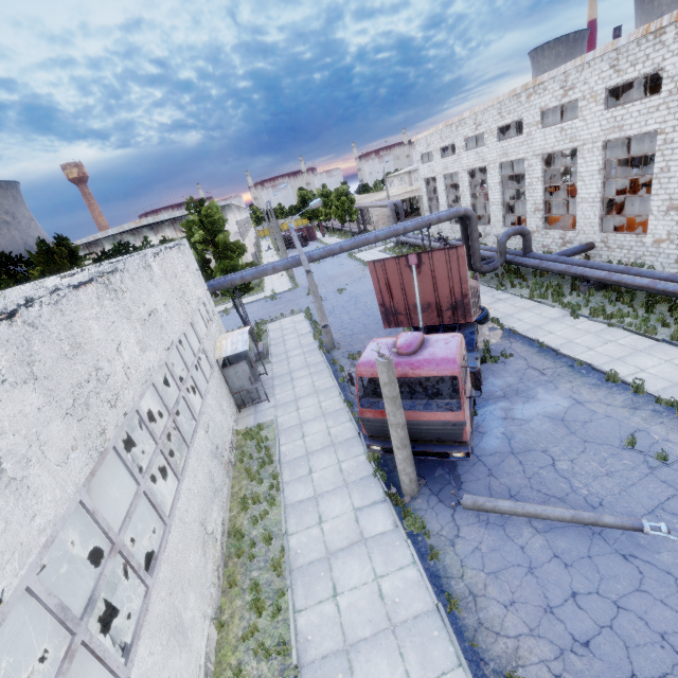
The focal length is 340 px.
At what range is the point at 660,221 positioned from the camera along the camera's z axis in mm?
17594

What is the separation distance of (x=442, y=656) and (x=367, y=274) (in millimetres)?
30113

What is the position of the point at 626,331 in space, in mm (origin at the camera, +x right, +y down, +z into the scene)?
(12004, -332, 14148)

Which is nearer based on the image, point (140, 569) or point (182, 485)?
point (140, 569)

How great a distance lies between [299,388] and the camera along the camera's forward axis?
55.2ft

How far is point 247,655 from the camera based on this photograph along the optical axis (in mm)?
7176

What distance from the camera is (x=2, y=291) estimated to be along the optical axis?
16.2 meters

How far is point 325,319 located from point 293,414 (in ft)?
21.1

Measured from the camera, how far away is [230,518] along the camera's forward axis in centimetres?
1058

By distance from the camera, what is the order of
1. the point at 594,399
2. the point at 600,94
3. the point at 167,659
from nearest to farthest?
the point at 167,659
the point at 594,399
the point at 600,94

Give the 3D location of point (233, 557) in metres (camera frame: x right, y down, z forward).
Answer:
(-2.90, 6.01, 9.32)

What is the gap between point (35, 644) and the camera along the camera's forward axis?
845 cm

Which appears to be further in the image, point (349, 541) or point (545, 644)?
point (349, 541)

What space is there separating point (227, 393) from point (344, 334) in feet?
28.6

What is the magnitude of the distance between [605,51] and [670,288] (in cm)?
1297

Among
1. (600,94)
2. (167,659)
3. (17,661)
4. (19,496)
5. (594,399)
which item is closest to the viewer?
(19,496)

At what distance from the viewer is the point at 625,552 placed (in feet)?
23.3

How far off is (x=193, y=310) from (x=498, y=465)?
12.6m

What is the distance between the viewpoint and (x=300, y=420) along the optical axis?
1438 centimetres

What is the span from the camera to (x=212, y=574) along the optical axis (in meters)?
8.39

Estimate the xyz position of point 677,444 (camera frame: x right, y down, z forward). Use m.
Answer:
(8.98, 2.80, 8.99)

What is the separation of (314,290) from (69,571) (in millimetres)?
14655

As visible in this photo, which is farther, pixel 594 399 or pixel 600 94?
pixel 600 94
